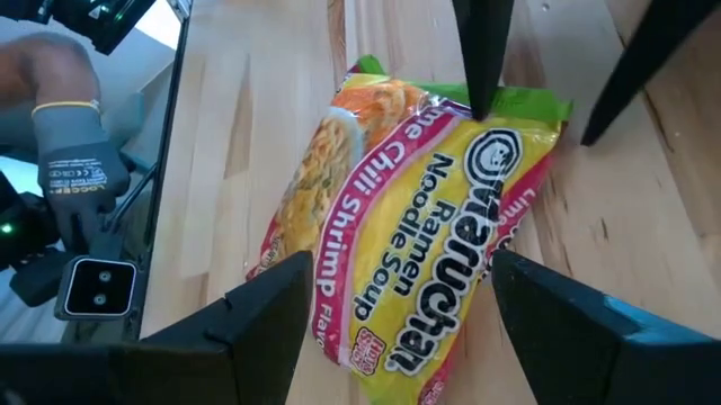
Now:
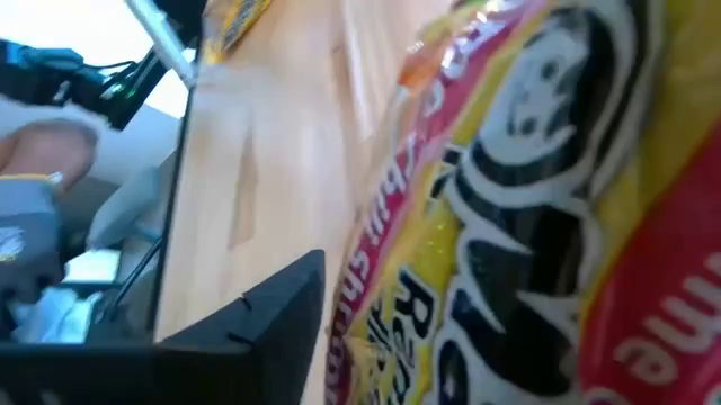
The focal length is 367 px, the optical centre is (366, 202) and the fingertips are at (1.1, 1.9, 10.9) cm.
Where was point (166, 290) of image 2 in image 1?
[164, 202]
